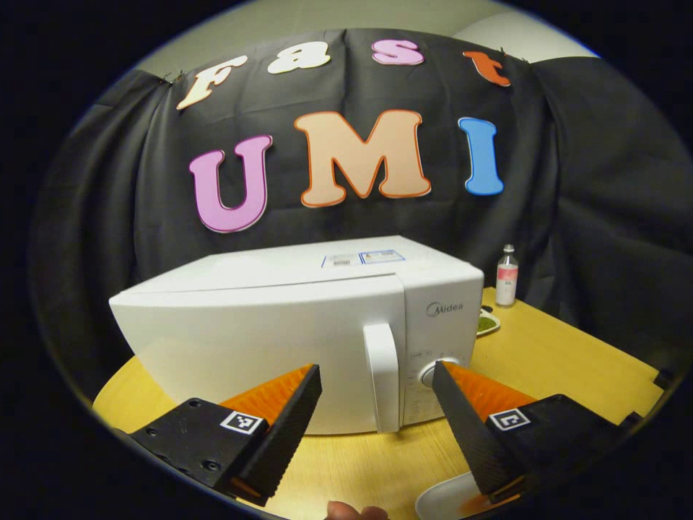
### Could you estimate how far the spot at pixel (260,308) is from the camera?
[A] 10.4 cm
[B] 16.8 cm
B

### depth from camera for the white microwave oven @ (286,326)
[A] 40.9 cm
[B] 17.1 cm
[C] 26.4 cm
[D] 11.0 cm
B

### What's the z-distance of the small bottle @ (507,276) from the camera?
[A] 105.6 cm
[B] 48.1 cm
B

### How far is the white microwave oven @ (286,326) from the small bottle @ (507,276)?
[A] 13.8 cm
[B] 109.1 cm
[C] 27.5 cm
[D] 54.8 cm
D

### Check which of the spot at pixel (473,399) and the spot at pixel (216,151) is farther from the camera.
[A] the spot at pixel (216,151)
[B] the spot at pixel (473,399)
A

